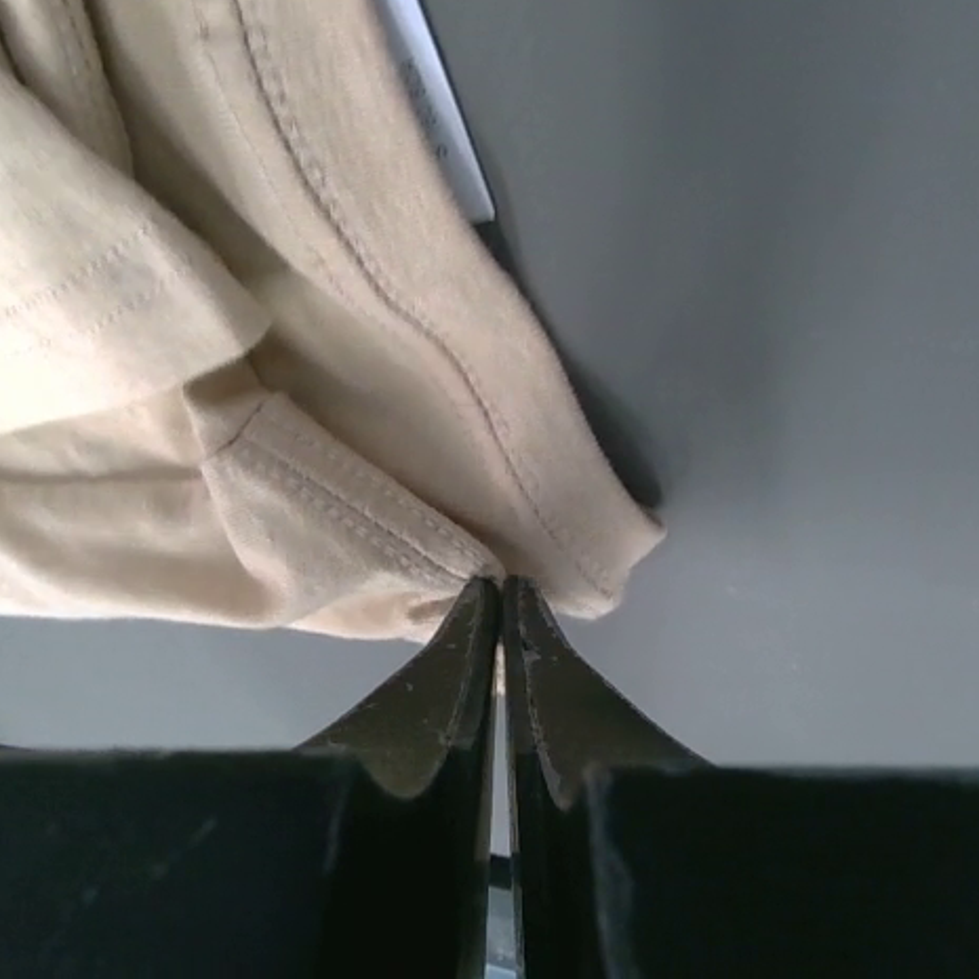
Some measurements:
[INFO] sideways offset of the beige cloth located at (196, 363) from fingertips: left by 0.048 m
[INFO] measured fingertip distance to the small white label located at (422, 68): 0.086 m
[INFO] fingertips to the beige cloth along approach axis: 0.018 m
